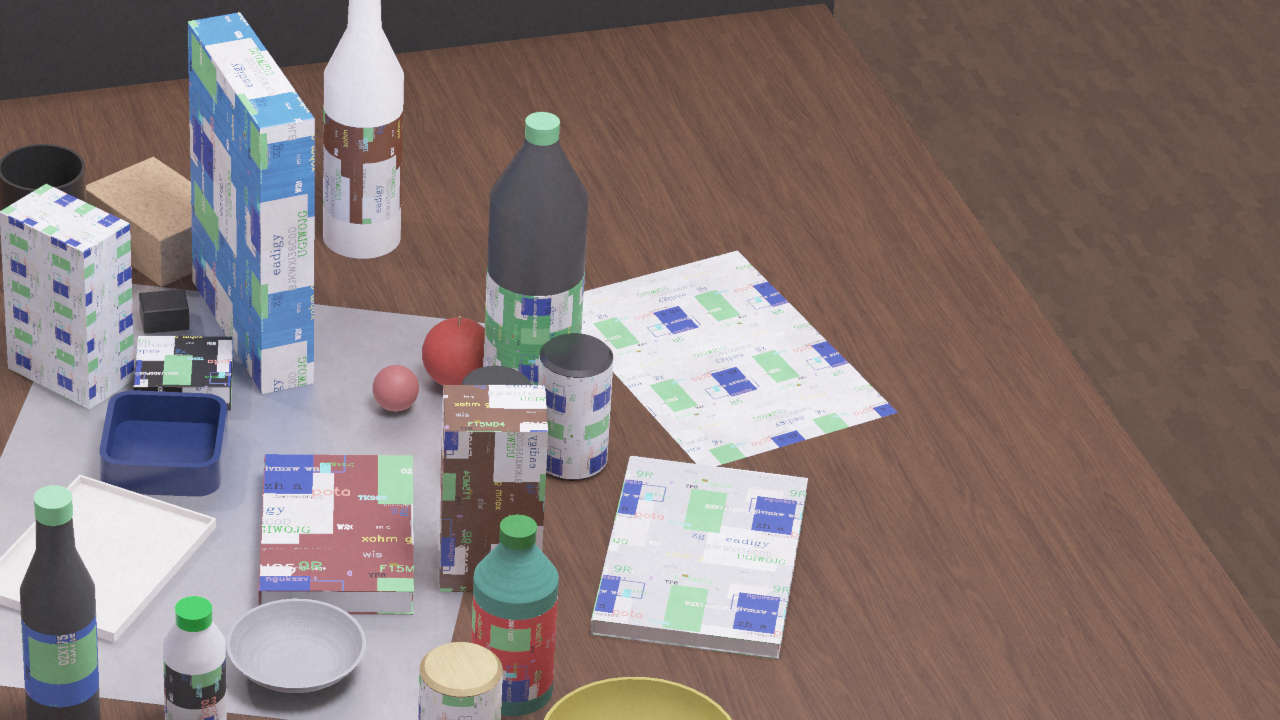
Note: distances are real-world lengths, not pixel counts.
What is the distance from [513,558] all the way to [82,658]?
355 millimetres

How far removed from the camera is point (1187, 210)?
492.9cm

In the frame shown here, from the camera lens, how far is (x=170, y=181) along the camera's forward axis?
362.7 cm

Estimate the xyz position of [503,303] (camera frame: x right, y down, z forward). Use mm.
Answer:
(-122, -51, 3339)

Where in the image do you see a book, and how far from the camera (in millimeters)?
(338,531), 3241 millimeters

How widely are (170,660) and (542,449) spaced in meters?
0.365

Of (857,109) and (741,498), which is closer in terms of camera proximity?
(741,498)

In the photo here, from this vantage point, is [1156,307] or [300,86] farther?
[1156,307]

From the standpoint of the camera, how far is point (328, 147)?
3.580m

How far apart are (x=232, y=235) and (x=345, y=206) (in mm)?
202

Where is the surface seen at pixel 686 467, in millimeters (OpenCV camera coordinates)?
(42, 97, 3358)

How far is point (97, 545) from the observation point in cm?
324.3

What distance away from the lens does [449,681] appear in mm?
2939

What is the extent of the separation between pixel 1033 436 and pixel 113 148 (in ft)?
3.257

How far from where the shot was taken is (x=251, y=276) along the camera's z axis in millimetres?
3393

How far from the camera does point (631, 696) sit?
10.044 ft

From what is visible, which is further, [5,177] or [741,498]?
[5,177]

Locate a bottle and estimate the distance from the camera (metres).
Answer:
[518, 615], 3.032 metres

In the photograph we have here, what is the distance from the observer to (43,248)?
3.339 m
